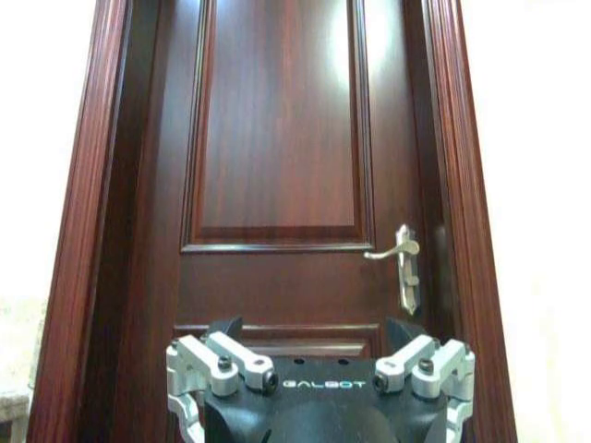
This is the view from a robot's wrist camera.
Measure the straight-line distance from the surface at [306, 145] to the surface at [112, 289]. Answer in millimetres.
The 3D distance between the surface at [306, 145] and the surface at [112, 289] comes to 491 mm.
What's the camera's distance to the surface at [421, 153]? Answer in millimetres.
In camera coordinates, the surface at [421, 153] has a depth of 714 mm.
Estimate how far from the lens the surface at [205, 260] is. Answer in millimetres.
The range from the camera to the surface at [205, 260] is 681 mm.
